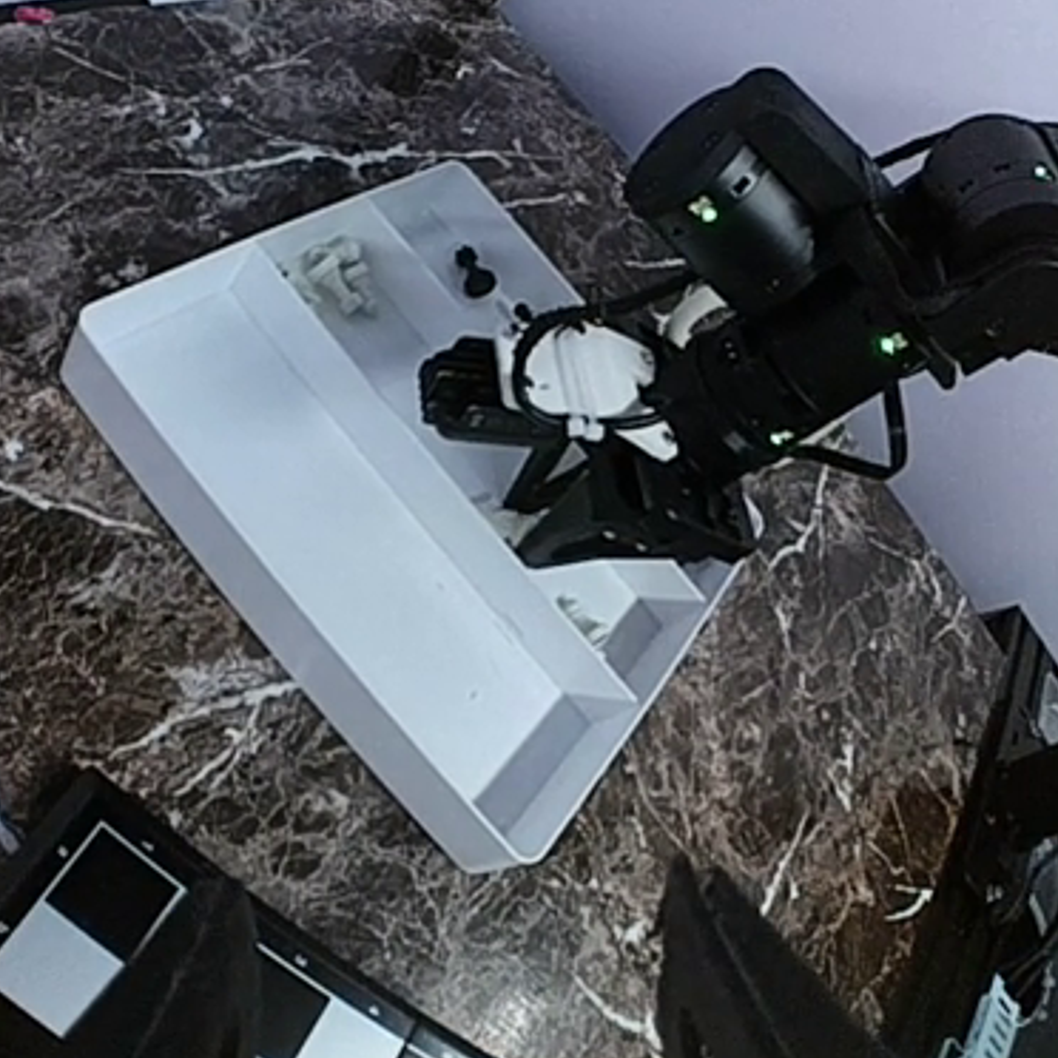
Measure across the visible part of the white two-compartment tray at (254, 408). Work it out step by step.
Real size ≈ 26.9 cm
Edges: (241, 243), (630, 734)
Size in the image = √((630 - 241)² + (734 - 243)²) = 626 px
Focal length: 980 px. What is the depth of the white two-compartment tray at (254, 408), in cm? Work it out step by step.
Distance = focal length · real size / size in the image = 980 · 26.9 / 626 = 42.1 cm
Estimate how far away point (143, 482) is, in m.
0.359
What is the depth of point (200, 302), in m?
0.424
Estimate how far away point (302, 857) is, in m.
0.320
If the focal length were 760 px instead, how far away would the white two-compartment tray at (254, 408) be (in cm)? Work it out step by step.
Distance = focal length · real size / size in the image = 760 · 26.9 / 626 = 32.7 cm
